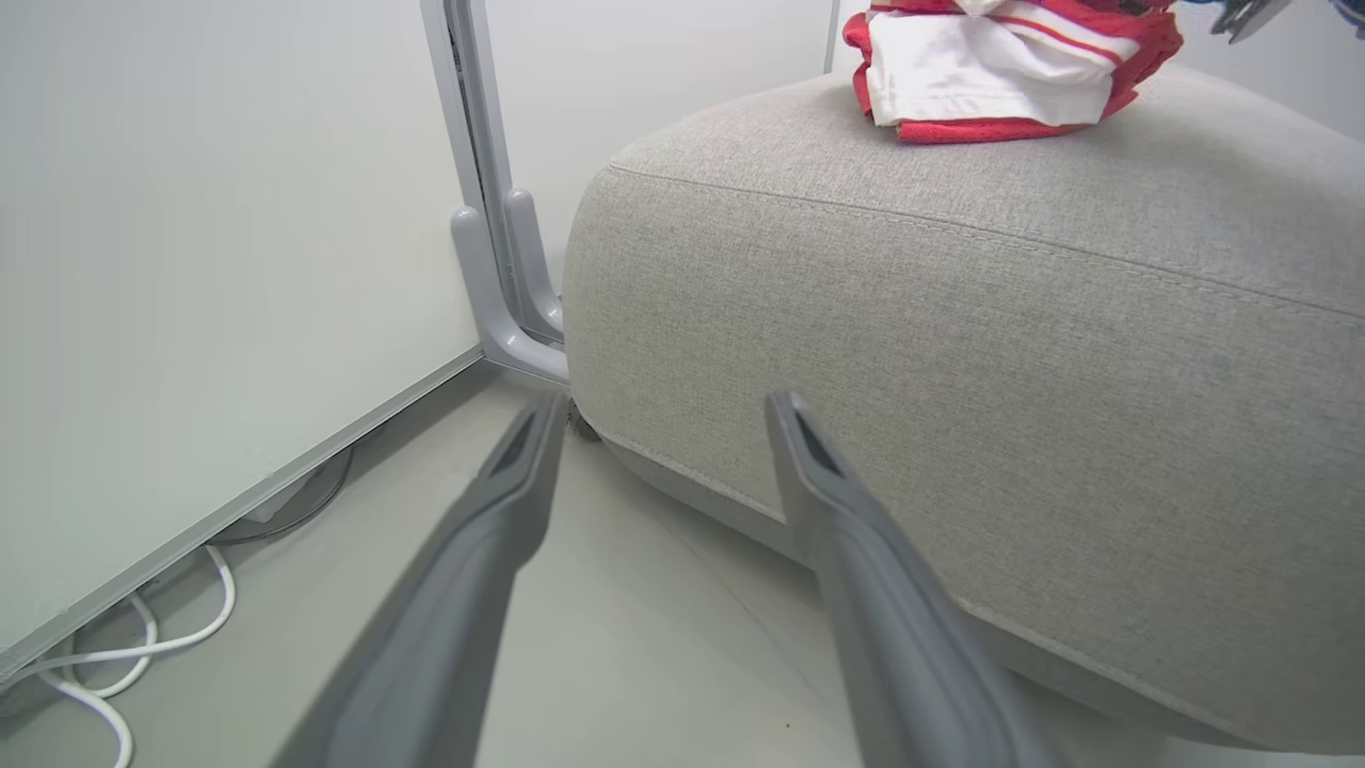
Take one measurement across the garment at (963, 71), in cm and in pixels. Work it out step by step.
Real size ≈ 15.3 cm
Edge pixels: (857, 71), (1155, 71)
Size in pixels = 1155 − 857 = 298 px
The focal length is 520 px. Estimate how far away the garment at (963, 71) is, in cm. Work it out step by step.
Depth = focal length × real size ÷ size in pixels = 520 × 15.3 ÷ 298 = 26.7 cm
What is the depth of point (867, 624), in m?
0.063
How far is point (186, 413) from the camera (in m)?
0.400
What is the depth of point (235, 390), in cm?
42.7
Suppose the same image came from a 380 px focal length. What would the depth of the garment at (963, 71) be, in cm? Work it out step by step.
Depth = focal length × real size ÷ size in pixels = 380 × 15.3 ÷ 298 = 19.5 cm
